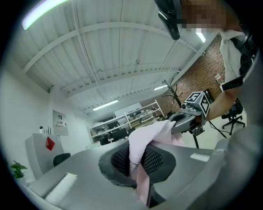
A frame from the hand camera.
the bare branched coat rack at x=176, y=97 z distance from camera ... 0.92 meters
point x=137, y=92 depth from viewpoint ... 3.67 meters
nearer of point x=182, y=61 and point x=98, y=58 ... point x=98, y=58
